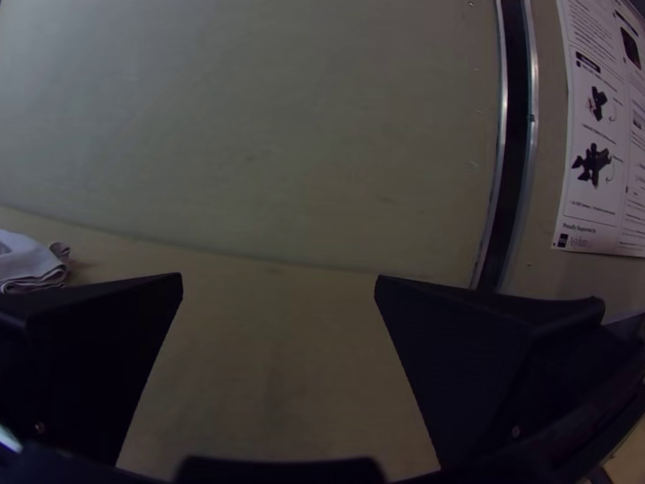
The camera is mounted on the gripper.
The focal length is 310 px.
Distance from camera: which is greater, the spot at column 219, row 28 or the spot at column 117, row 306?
spot at column 219, row 28
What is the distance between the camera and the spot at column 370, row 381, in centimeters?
29.0
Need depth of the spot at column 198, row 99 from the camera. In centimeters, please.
49.8
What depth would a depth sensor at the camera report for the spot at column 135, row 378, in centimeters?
7.0
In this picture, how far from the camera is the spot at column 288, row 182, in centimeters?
54.8
